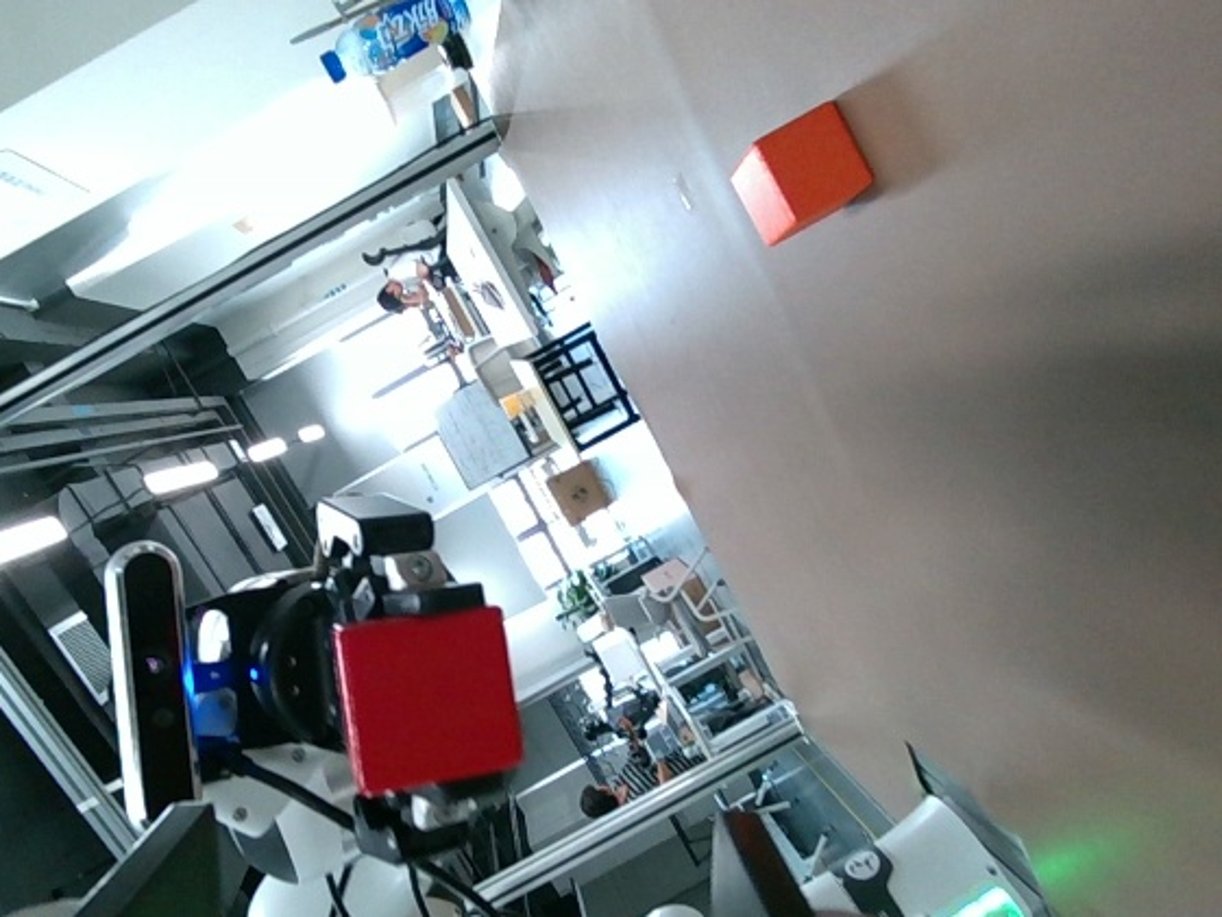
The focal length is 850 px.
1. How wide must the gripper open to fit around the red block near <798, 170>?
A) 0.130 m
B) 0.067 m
B
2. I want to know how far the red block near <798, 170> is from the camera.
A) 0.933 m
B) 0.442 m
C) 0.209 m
B
